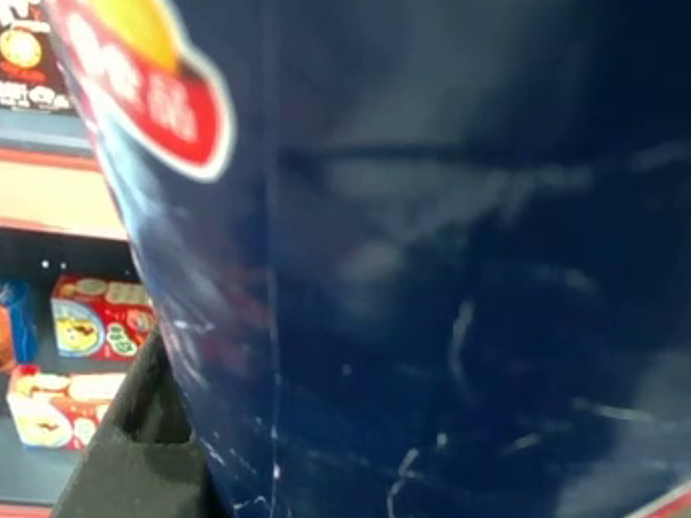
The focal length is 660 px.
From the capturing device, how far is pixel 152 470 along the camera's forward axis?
77 mm

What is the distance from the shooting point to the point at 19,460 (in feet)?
2.000

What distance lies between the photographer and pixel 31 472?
1.986 feet

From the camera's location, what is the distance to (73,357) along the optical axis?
70.6 cm

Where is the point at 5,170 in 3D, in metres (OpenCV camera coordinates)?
(-0.178, -0.046, 0.334)

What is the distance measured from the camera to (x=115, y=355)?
28.17 inches

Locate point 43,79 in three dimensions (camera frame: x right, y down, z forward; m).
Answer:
(-0.162, -0.096, 0.345)

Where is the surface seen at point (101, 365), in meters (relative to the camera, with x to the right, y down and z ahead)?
(-0.269, 0.118, 0.709)

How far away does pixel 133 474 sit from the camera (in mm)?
76

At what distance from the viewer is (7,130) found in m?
0.342

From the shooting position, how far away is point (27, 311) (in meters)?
0.675

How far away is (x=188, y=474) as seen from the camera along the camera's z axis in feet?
0.251
